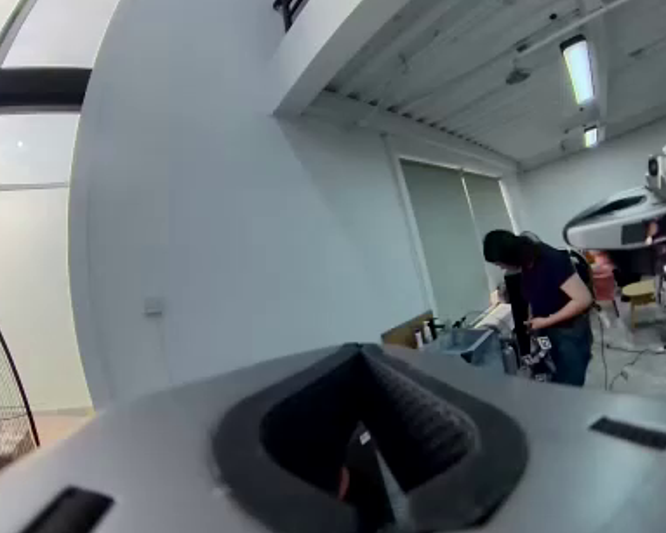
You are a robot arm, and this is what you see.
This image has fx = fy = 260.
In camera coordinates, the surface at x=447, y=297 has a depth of 2.61 m.
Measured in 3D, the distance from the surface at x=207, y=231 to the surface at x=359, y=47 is 1.28 m.
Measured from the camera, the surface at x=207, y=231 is 1.33 m away.
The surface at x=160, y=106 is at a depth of 1.19 m.
